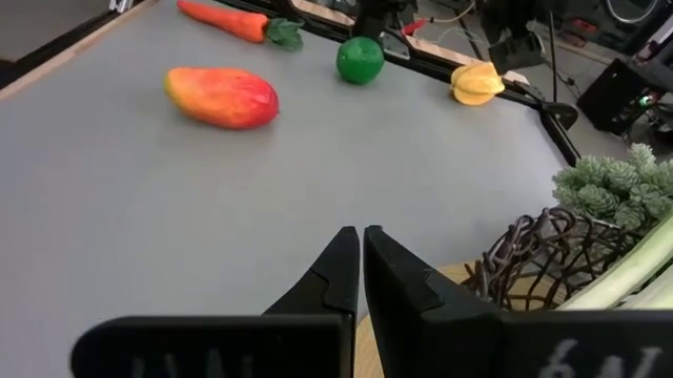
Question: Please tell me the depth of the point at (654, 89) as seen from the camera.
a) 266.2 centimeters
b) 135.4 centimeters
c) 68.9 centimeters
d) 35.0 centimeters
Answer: a

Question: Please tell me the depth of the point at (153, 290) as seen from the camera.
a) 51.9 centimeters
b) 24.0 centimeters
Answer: b

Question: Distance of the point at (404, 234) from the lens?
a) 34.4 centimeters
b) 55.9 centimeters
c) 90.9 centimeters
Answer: a

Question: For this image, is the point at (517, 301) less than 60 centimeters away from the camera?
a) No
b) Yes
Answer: b

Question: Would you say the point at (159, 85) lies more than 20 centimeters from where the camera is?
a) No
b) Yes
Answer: b

